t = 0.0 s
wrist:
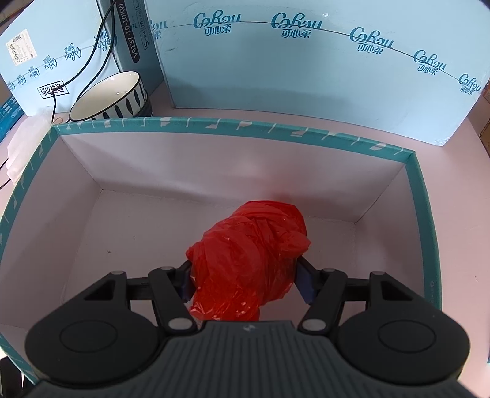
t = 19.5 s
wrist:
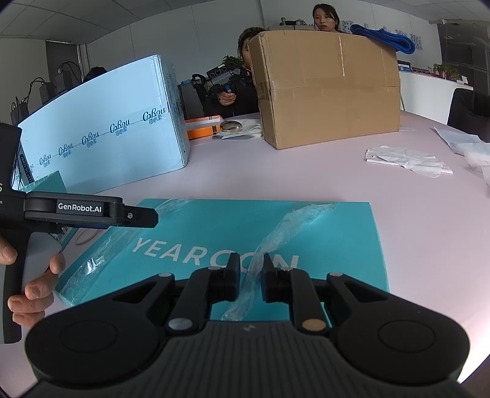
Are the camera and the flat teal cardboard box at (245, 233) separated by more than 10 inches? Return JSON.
{"answer": false}
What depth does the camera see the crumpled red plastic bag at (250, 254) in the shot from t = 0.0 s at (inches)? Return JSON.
{"answer_in": 4.3}
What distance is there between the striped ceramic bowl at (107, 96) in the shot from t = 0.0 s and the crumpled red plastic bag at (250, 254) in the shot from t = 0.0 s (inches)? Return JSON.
{"answer_in": 12.5}
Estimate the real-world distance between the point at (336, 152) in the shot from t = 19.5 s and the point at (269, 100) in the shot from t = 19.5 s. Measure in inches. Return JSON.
{"answer_in": 7.2}
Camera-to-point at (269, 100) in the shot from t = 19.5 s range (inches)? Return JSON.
{"answer_in": 18.3}
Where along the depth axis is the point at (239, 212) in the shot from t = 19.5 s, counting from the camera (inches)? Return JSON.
{"answer_in": 8.8}
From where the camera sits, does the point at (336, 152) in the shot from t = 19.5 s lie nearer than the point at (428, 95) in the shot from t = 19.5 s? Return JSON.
{"answer": true}
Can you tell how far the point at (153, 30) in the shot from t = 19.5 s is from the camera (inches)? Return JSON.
{"answer_in": 115.5}
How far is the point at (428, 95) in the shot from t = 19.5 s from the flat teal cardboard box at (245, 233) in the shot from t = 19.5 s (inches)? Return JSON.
{"answer_in": 146.5}
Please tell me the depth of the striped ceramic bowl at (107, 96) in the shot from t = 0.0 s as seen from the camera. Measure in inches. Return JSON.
{"answer_in": 10.4}
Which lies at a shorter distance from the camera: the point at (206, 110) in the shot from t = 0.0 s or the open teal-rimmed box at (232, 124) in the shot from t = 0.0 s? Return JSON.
{"answer": "open teal-rimmed box at (232, 124) in the shot from t = 0.0 s"}
